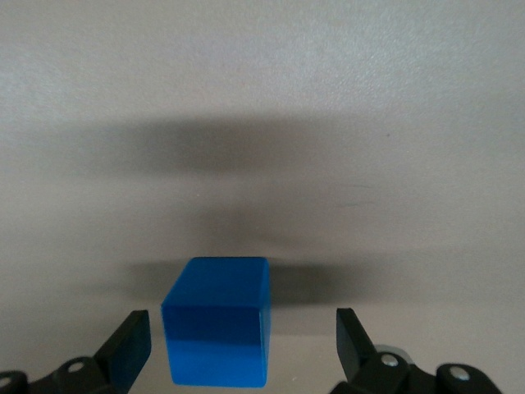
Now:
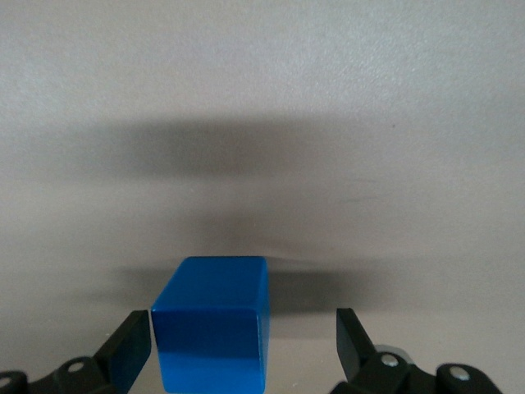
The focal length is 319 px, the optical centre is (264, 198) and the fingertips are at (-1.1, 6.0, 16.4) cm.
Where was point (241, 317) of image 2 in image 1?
[244, 314]
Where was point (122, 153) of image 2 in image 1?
[126, 152]
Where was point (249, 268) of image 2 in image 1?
[252, 269]
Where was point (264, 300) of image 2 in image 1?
[266, 298]
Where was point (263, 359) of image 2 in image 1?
[265, 354]
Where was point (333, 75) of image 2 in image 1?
[331, 88]
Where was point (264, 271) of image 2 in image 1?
[266, 270]
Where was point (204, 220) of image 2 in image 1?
[209, 219]
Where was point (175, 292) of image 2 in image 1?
[183, 288]
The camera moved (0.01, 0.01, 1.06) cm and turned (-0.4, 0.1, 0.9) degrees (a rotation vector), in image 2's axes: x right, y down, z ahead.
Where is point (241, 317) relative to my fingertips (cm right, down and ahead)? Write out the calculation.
In image 1: (244, 314)
Lens distortion: small
With the camera's turn undone = (244, 314) rotated by (0.4, -0.1, -0.9) degrees = (245, 312)
Disparity in y = 312 − 317 = -5 px, too small to triangulate
Depth ≈ 13.4 cm
Right of the camera = (x − centre x) × depth / focal length = (241 − 264) × 13.4 / 319 = -1.0 cm
Down from the camera = (y − centre y) × depth / focal length = (317 − 198) × 13.4 / 319 = 5.0 cm
Offset = (right, down, depth) − fingertips = (-1.0, 5.0, 13.4) − (-1.1, 6.0, 16.4) = (0.1, -1.0, -3.0) cm
Would closing now pinch that exact spot? maybe
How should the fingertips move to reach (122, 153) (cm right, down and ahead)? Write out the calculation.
In image 1: (126, 152)
Lens distortion: small
With the camera's turn undone = (126, 152) rotated by (0.4, -0.1, -0.9) degrees = (124, 152)
Disparity in x = 124 − 122 = 2 px, too small to triangulate
Depth ≈ 16.9 cm
Right of the camera = (x − centre x) × depth / focal length = (122 − 264) × 16.9 / 319 = -7.5 cm
Down from the camera = (y − centre y) × depth / focal length = (153 − 198) × 16.9 / 319 = -2.4 cm
Offset = (right, down, depth) − fingertips = (-7.5, -2.4, 16.9) − (-1.1, 6.0, 16.4) = (-6.4, -8.4, 0.5) cm
Would closing now pinch that exact spot? no
